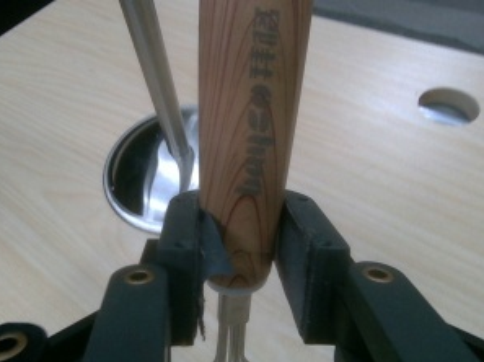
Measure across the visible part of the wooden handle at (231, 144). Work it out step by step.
Real size ≈ 2.2 cm
Edge pixels: (199, 144), (290, 144)
Apparent size = 290 − 199 = 91 px
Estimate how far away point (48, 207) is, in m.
0.31
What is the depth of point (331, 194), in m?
0.28
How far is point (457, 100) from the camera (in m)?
0.32
